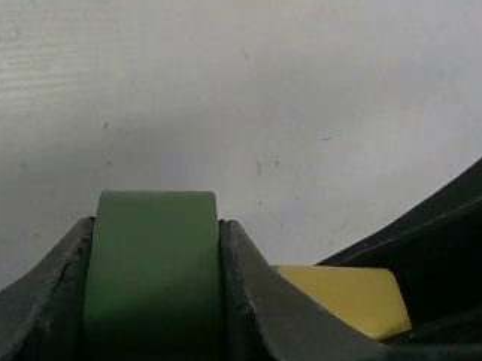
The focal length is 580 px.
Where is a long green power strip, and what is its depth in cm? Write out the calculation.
Position in the image: (152, 285)
Edge pixels: (85, 340), (221, 338)
Apparent size = √((221 − 85)² + (340 − 338)²) = 136 px
Physical size ≈ 2.6 cm
Depth = focal length × physical size ÷ apparent size = 580 × 2.6 ÷ 136 = 11.1 cm
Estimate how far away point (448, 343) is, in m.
0.130
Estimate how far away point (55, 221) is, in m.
0.262
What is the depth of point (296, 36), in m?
0.364
